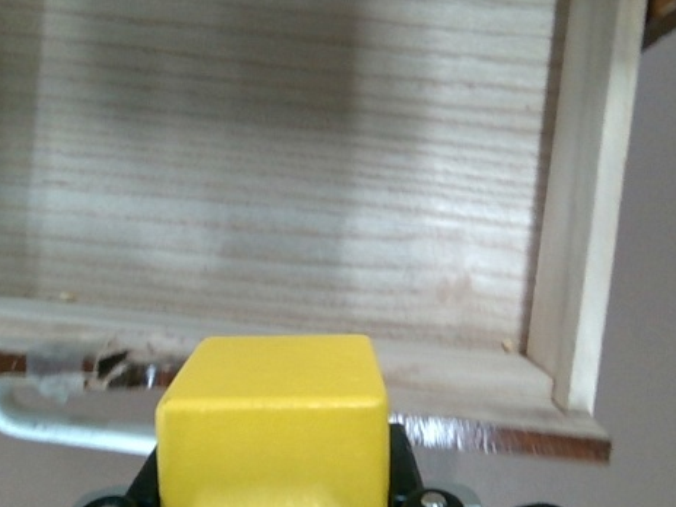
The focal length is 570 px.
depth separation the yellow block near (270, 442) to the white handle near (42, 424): 11.1 cm
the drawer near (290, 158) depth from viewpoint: 25.6 cm
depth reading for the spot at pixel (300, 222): 25.7 cm
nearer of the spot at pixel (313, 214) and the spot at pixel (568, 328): the spot at pixel (568, 328)
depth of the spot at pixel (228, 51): 25.4 cm
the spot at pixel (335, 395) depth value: 12.6 cm
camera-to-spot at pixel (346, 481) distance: 12.3 cm
